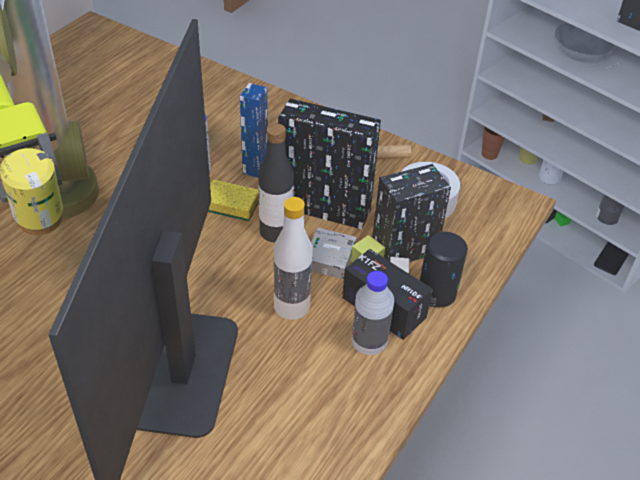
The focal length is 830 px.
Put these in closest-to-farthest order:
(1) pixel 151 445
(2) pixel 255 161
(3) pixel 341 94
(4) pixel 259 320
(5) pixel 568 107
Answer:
(1) pixel 151 445 < (4) pixel 259 320 < (2) pixel 255 161 < (5) pixel 568 107 < (3) pixel 341 94

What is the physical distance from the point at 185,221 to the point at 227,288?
0.209 metres

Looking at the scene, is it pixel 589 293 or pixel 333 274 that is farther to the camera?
pixel 589 293

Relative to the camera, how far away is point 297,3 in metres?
3.451

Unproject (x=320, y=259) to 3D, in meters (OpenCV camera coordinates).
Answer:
(0.001, 0.033, 1.410)

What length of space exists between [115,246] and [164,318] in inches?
10.04

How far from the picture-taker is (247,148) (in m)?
1.547

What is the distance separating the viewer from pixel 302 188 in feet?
4.860

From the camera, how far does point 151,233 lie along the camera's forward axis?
104.1 centimetres

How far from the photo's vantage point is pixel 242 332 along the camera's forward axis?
1.329 metres

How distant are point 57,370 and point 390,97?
200.1 centimetres

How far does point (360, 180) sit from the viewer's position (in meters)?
1.423

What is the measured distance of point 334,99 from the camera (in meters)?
2.990

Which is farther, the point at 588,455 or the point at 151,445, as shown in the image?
the point at 588,455

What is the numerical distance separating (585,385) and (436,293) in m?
0.991

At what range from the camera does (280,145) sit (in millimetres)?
1337

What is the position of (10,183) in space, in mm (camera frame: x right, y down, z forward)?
(-381, -70, 1016)
